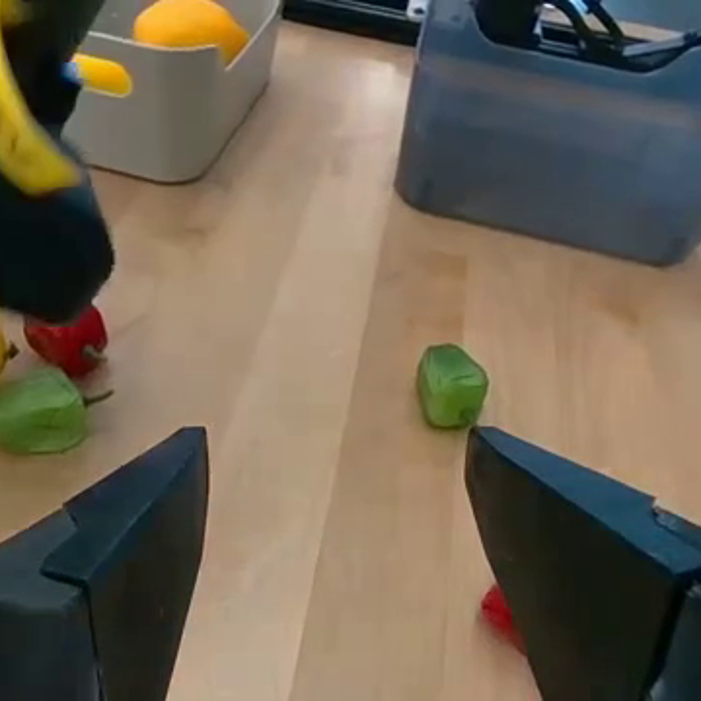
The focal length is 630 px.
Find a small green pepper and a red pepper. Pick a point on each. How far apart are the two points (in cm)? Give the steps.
Small green pepper: at (454, 382), depth ≈ 25.9 cm
Red pepper: at (69, 343), depth ≈ 25.5 cm
Gap across the image ≈ 15.8 cm
Depth gap = 25.9 - 25.5 = 0.4 cm
Total distance = √(gap across the image² + depth gap²) = √(15.8² + 0.4²) = 15.8 cm
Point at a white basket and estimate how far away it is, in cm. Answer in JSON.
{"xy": [150, 135], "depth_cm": 34.2}
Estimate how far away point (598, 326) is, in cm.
32.9
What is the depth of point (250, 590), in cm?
21.6
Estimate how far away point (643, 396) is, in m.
0.299
